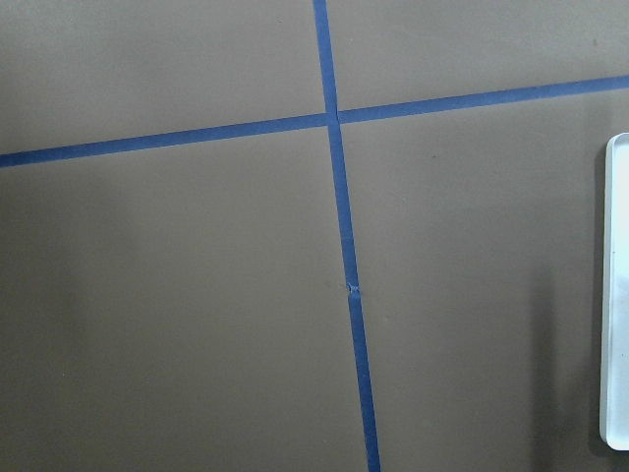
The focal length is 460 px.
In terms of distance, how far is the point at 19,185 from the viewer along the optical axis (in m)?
0.358

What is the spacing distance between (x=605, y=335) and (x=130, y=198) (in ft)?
1.258

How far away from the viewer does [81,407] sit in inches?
14.31

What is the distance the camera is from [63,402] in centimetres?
36.3

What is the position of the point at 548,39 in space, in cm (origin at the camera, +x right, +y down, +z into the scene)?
(17.7, -15.1, 34.6)

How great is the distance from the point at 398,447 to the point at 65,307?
285 mm

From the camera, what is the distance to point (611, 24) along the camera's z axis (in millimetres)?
344

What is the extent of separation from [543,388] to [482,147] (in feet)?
0.635

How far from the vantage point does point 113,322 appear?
1.183 feet

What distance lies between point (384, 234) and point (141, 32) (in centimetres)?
24.4

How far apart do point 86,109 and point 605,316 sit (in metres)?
0.432

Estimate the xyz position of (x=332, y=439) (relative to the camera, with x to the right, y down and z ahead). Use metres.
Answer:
(0.014, 0.158, 0.360)

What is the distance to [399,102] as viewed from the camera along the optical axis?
350 mm

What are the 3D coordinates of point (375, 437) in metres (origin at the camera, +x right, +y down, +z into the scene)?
(0.048, 0.156, 0.359)

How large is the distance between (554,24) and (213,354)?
36.5cm

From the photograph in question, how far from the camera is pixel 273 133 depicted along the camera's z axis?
35.3cm

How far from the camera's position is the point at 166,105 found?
35.4 centimetres

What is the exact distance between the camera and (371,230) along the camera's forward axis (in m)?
0.354
